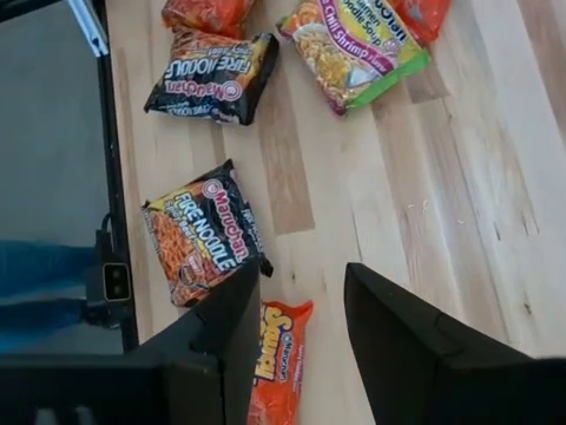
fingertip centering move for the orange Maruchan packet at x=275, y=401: left 0.4 centimeters and down 25.0 centimeters
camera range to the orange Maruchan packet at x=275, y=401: 38.0 centimeters
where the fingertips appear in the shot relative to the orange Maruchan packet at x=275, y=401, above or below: above
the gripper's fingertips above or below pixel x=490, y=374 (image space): above
